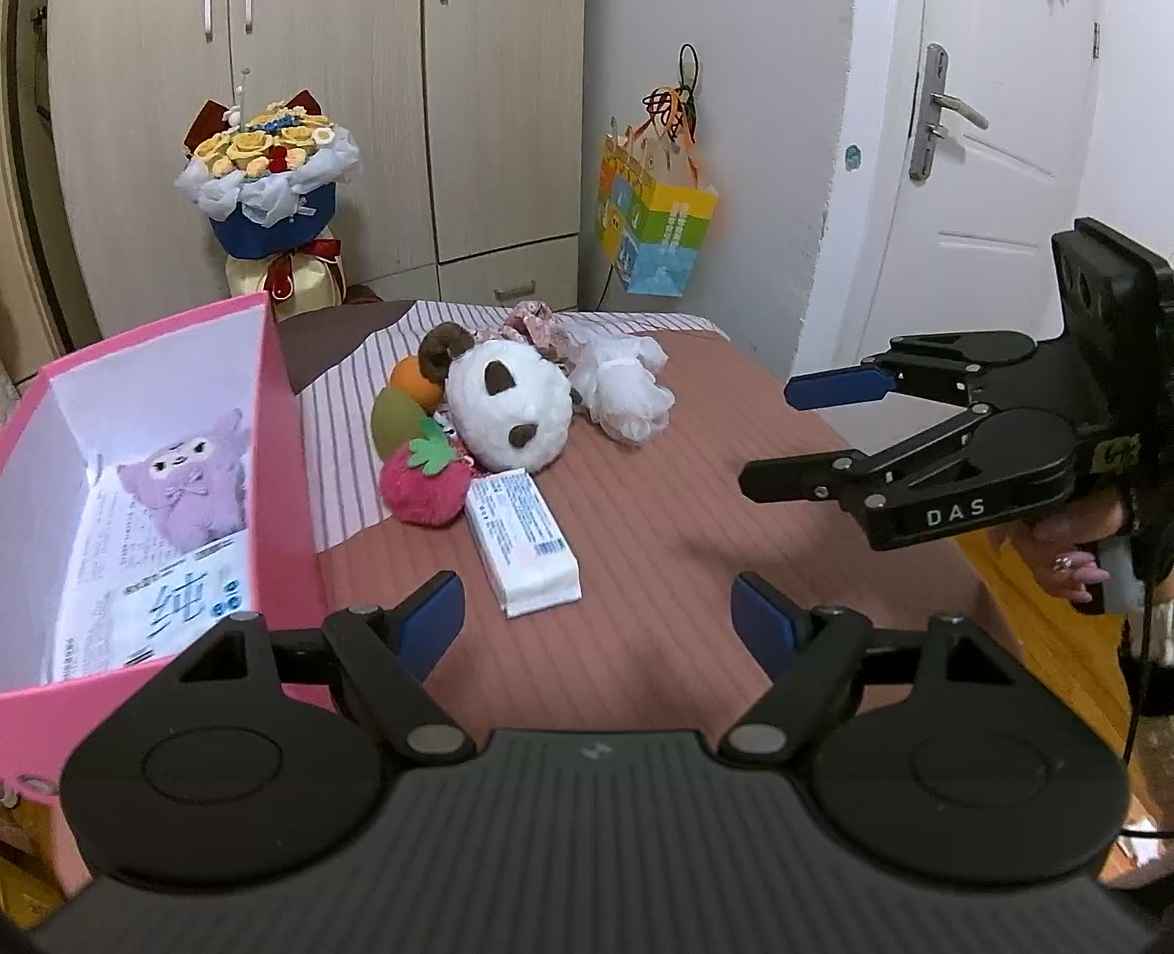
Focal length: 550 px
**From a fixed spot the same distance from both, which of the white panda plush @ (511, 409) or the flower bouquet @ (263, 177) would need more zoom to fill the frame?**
the white panda plush

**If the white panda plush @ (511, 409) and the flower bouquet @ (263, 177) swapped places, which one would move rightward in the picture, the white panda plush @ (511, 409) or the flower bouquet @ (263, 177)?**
the flower bouquet

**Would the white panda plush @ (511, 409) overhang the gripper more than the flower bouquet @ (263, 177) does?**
no

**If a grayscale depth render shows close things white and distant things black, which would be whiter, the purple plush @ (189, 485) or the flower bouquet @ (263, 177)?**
the purple plush

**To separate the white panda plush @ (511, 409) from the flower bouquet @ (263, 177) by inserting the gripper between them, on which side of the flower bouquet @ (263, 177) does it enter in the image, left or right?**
right

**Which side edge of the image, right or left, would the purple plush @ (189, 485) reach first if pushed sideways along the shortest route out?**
left

